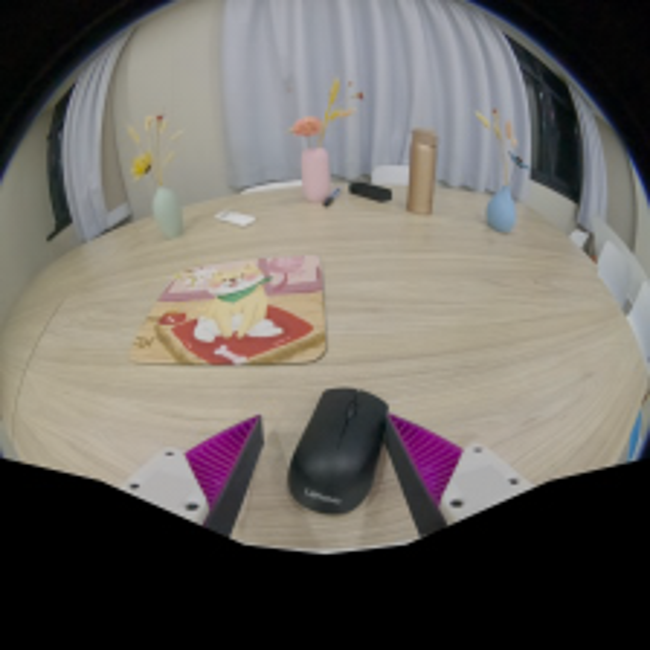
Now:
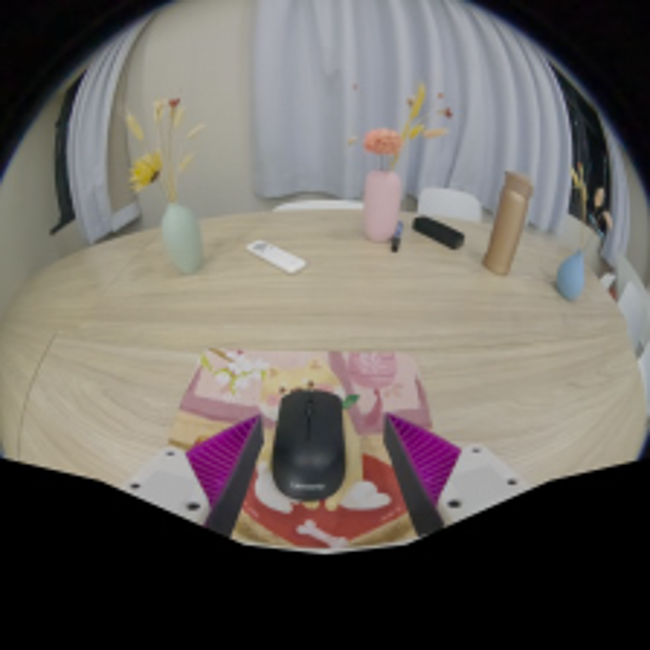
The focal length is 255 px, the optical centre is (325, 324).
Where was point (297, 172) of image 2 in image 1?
[264, 164]
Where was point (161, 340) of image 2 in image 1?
[150, 274]
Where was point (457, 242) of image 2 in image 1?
[384, 196]
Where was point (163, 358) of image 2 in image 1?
[151, 281]
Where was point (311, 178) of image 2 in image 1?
[277, 168]
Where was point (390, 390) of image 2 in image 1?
[295, 273]
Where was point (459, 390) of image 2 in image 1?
[353, 273]
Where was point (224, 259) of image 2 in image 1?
[198, 226]
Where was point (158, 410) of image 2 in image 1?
[142, 307]
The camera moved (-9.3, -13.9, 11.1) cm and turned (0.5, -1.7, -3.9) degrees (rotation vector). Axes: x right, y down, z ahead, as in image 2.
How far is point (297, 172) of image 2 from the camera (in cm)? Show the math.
In image 1: (264, 164)
Lens distortion: too large to triangulate
Estimated depth ≈ 91.9 cm
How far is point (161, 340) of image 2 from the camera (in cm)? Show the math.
In image 1: (150, 274)
Lens distortion: too large to triangulate
Estimated depth ≈ 29.9 cm
